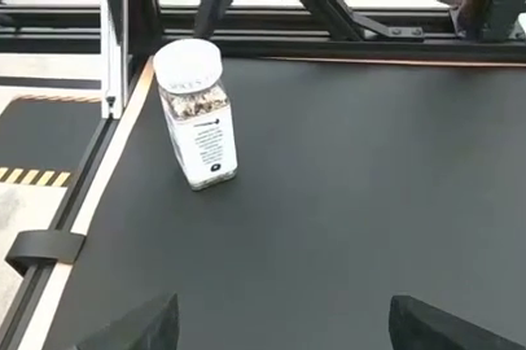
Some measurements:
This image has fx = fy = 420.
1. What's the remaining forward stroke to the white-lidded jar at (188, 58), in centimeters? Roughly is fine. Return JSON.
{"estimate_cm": 21}
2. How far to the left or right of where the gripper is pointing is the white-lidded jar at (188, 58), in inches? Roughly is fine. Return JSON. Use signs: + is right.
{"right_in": -2}
